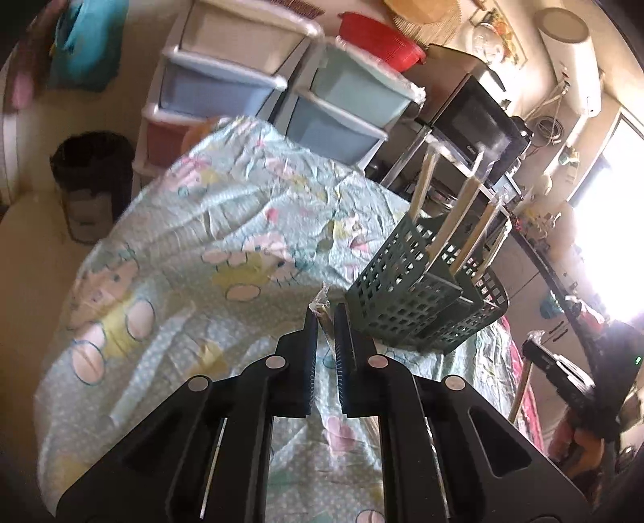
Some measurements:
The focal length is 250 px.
(1) Can you tell how far the point at (244, 353) is from the camera?
Solution: About 0.178 m from the camera.
(2) closest to cam between the point at (391, 73) and the point at (259, 211)?
Solution: The point at (259, 211), it seems.
(3) I need to know which of the point at (176, 258) and the point at (353, 314) is farther from the camera.
Solution: The point at (353, 314) is the farther one.
(4) Let me know the depth of the point at (263, 318).
Solution: Estimated at 0.209 m.
